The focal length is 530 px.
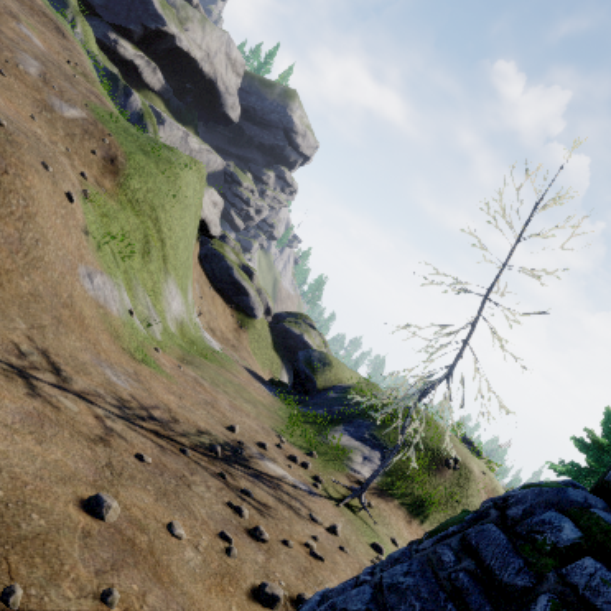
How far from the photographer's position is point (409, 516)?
13.6m

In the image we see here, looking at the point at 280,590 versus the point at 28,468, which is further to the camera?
the point at 280,590

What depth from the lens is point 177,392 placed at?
11977 mm

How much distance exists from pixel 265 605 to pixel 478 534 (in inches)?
110

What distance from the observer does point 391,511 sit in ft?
43.1

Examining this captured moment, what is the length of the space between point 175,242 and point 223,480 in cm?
1569

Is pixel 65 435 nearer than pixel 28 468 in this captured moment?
No

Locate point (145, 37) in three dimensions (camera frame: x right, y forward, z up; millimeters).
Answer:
(-17628, 63250, 29017)

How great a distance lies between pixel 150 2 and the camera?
62.3 meters

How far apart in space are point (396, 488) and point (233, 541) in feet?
30.2

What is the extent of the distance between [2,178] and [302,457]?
934 centimetres

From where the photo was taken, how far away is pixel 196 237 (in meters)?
32.6

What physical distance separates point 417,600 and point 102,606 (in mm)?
2419

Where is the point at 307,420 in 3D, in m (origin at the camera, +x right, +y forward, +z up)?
(0.07, 19.04, -4.33)

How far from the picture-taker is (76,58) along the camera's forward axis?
95.5 ft

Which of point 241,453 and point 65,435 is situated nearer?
point 65,435

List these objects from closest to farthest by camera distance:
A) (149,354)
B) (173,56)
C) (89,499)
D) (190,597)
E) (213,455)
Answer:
(190,597) < (89,499) < (213,455) < (149,354) < (173,56)

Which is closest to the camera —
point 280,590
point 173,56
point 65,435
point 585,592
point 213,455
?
point 585,592

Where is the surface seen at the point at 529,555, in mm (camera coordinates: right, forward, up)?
(1640, 3620, -1837)

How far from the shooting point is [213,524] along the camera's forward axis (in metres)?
6.45

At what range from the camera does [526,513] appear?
13.1 ft

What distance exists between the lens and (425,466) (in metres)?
16.0

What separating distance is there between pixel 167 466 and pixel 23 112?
14.4m
